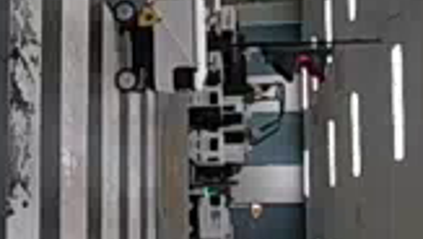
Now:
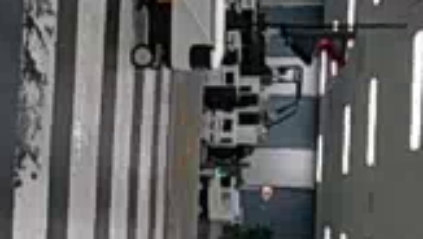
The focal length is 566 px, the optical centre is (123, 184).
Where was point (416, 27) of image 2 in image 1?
[392, 41]
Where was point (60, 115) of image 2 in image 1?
[49, 143]
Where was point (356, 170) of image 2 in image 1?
[343, 182]
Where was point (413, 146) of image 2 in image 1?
[398, 157]
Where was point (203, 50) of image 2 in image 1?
[186, 72]
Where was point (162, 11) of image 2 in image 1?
[144, 35]
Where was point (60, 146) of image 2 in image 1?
[51, 174]
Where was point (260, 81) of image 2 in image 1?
[243, 100]
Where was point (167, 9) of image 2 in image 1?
[149, 33]
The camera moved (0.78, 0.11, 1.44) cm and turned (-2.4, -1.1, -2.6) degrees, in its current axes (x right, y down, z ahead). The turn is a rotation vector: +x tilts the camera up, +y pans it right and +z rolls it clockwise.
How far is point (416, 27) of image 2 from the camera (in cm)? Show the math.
Same point in image 1: (392, 41)
Lens distortion: small
Without the rotation = (392, 41) rotated by (2.4, 1.1, 2.6) degrees = (415, 27)
Shift in x = 415 - 416 = -1 px, too small to triangulate
Estimated depth ~ 611.9 cm
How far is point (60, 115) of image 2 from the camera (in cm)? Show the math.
Same point in image 1: (49, 143)
Lens distortion: small
Without the rotation = (49, 143) rotated by (2.4, 1.1, 2.6) degrees = (62, 116)
Shift in x = 62 - 60 = 2 px, too small to triangulate
Estimated depth ~ 302.8 cm
